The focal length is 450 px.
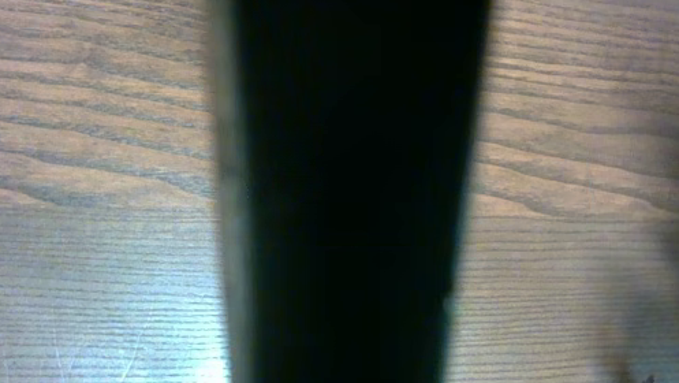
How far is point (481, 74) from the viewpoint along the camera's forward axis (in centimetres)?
25.4

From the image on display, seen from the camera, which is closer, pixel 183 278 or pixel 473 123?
pixel 183 278

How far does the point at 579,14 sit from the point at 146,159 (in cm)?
25.9

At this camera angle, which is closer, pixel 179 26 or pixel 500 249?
pixel 179 26

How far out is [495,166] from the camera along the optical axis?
25.9cm

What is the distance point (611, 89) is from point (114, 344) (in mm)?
316

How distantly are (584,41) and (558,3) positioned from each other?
2.8 centimetres

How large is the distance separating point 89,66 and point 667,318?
0.370 m

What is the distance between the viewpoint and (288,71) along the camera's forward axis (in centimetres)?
23.3

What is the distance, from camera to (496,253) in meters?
0.263

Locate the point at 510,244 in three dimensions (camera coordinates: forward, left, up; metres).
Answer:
(0.264, -0.100, -0.031)

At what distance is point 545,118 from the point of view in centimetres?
26.3

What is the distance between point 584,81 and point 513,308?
0.465ft

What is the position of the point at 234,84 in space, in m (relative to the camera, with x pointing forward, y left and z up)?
(0.228, 0.055, 0.056)

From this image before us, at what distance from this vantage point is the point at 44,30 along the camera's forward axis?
8.25 inches

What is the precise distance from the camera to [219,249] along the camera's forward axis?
0.232 m

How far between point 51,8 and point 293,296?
18.8 centimetres

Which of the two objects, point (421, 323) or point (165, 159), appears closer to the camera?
point (165, 159)

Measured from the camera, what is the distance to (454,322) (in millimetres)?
260

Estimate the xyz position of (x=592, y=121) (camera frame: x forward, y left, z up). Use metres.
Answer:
(0.269, -0.152, 0.042)

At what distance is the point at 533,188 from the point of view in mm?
264

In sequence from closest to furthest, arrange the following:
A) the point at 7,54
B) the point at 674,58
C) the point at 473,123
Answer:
the point at 7,54 < the point at 473,123 < the point at 674,58

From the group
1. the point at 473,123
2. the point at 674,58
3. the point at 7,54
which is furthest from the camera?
the point at 674,58
